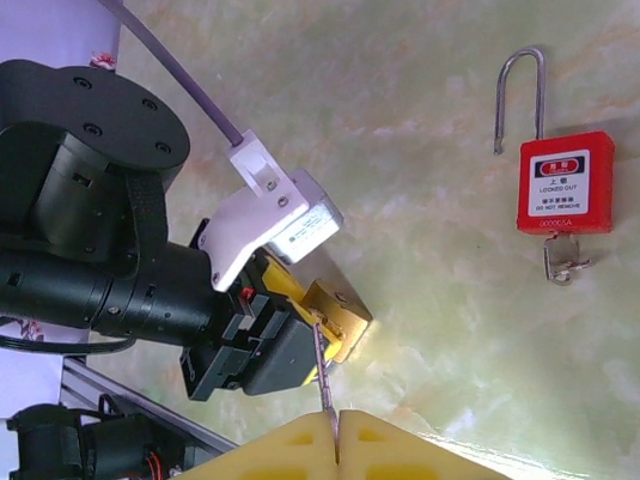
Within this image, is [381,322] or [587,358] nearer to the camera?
[587,358]

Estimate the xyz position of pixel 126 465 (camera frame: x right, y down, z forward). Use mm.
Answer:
(-200, 232, 473)

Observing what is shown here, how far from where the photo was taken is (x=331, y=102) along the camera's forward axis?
369 mm

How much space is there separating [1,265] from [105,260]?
4.0cm

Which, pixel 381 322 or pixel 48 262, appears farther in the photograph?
pixel 381 322

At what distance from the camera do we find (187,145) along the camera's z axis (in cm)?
19.9

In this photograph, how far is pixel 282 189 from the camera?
0.784 feet

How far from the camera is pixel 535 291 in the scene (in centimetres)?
24.1

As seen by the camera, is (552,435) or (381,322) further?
(381,322)

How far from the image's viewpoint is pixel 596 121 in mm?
230

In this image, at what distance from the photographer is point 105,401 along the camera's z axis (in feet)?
1.963

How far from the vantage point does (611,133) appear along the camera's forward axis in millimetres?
224

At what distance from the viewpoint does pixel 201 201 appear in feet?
1.629

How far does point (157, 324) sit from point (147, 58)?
51.9 cm

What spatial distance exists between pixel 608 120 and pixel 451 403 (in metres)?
0.172

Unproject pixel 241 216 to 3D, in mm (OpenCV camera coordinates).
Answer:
(-42, -13, 251)

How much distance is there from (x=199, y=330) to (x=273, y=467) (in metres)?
0.191

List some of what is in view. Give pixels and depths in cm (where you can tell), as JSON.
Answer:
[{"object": "key", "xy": [322, 360]}, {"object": "red safety padlock", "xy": [565, 183], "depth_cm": 21.7}]
